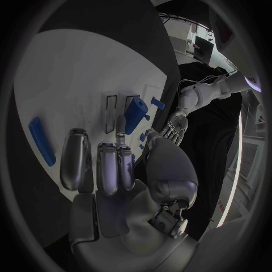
> If I drew a straight line from point (98,93) to point (109,109), how long would it be? (Unit: millimeters) Leave out the unit.
30
> Along the viewing direction, how far away is point (67,125)? (Unit: millimeters) Leave out the unit.
74
> Does the camera see point (187,64) from a shorter distance than point (98,93)? Yes or no?
No
> How far off is point (148,77) from whoever took this picture? (Unit: millimeters) Leave out the unit.
175
